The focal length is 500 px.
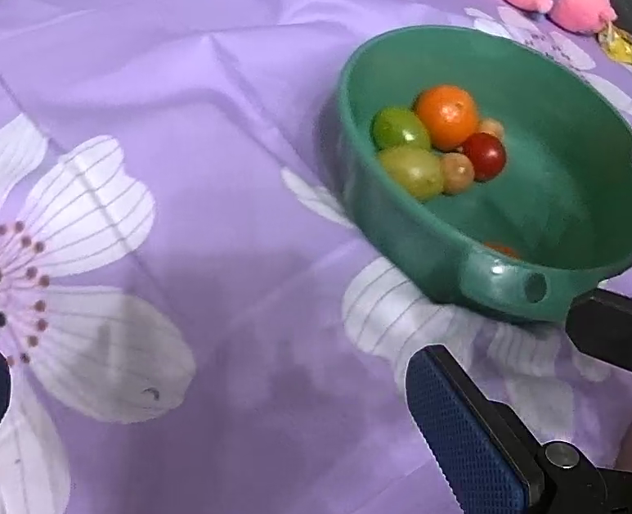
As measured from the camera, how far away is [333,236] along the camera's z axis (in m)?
0.257

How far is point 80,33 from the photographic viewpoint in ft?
1.212

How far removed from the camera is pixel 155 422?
0.218 meters

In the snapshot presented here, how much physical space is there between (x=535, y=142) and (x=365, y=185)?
0.602ft

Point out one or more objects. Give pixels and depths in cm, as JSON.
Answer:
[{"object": "green bowl", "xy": [555, 156], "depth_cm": 34.2}, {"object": "pink plush toy", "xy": [581, 1], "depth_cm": 52.5}]

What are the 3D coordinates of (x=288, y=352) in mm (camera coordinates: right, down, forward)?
(-12, 45, 236)

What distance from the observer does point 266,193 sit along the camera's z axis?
0.887 ft

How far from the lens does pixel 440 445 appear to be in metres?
0.102

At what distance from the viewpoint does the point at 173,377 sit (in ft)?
0.752

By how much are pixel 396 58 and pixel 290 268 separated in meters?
0.164

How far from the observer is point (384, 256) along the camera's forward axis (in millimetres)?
256

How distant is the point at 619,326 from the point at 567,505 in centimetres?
5.3

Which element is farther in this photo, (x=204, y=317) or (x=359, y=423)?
(x=204, y=317)

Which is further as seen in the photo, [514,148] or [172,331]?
[514,148]

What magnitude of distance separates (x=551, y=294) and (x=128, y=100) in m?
0.293

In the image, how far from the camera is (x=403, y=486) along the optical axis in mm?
207

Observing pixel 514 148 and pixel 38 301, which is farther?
pixel 514 148

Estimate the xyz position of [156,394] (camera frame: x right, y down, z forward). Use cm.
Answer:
(-7.3, 6.7, 22.5)
